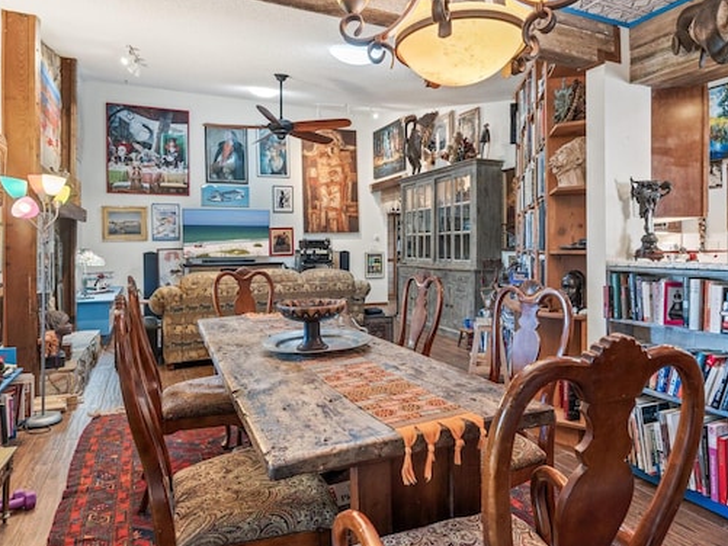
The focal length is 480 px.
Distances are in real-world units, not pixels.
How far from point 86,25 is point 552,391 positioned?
4786mm

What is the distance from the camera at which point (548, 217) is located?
3.09m

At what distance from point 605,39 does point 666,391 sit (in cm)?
190

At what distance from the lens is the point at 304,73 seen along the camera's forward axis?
5.13 m

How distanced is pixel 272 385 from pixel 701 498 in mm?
2025

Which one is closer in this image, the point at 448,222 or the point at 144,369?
the point at 144,369

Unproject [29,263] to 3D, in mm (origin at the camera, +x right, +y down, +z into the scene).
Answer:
(-2670, -79, 3849)

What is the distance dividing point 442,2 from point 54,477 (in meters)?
2.77

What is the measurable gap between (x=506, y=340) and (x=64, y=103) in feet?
18.2

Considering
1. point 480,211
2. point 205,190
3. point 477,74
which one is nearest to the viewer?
point 477,74

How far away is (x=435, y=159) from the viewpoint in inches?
275

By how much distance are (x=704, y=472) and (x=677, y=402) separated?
33 cm

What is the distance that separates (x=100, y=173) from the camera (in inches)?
295

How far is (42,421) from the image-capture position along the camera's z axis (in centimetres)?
315

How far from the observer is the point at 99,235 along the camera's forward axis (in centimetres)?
751

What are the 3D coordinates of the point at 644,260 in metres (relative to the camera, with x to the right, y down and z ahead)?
(1.43, -0.07, 2.47)

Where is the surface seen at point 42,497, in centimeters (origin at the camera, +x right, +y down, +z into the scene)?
(-149, 104, 227)

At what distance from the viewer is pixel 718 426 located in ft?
6.94

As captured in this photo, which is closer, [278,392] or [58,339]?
[278,392]

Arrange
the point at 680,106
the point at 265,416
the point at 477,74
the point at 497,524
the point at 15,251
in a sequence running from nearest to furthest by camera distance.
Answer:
1. the point at 497,524
2. the point at 265,416
3. the point at 477,74
4. the point at 680,106
5. the point at 15,251

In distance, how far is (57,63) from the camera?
5.21 metres

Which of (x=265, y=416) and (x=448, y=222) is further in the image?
(x=448, y=222)

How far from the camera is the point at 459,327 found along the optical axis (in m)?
5.73
